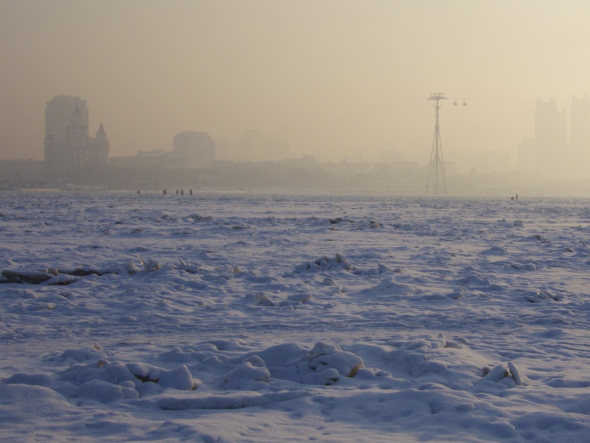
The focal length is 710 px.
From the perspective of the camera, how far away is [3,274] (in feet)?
43.5

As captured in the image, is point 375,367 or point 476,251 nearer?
point 375,367

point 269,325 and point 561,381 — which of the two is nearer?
point 561,381

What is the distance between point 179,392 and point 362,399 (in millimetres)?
1728

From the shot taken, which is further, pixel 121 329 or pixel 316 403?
pixel 121 329

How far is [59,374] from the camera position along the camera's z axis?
24.4 feet

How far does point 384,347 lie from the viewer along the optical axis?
820 cm

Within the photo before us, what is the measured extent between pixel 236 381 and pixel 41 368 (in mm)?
2059

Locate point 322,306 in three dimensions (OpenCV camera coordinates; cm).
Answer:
(46, 135, 1125)

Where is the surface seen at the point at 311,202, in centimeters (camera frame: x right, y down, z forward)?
(159, -154, 6083)

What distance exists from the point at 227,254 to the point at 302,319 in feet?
26.3

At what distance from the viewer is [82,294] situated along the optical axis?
39.8 ft

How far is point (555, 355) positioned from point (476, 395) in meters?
1.99

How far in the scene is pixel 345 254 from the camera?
17.9 meters

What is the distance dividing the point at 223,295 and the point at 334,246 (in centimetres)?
858

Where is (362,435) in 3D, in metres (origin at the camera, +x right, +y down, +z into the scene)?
(0.54, 1.72, 5.60)

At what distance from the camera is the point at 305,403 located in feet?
21.3

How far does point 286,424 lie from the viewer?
19.6ft

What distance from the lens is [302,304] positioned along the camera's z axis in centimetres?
1142

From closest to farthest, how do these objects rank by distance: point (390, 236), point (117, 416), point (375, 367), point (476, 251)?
point (117, 416), point (375, 367), point (476, 251), point (390, 236)

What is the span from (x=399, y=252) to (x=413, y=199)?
60325 mm

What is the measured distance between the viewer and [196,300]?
11722mm

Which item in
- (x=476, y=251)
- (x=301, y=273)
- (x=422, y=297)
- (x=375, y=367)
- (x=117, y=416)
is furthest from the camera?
(x=476, y=251)
